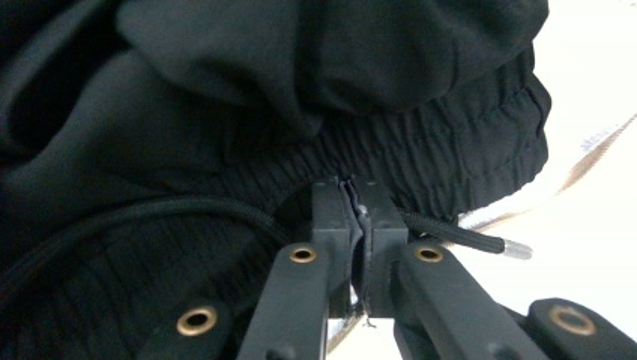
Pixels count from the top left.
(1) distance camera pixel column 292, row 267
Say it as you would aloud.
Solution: seven centimetres
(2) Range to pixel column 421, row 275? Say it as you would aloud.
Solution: seven centimetres
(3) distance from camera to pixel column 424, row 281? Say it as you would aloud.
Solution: six centimetres
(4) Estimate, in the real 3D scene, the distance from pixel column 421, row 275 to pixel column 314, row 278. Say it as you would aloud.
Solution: two centimetres
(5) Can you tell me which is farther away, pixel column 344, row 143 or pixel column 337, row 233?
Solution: pixel column 344, row 143
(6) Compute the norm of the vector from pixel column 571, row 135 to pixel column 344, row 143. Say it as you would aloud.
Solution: twelve centimetres
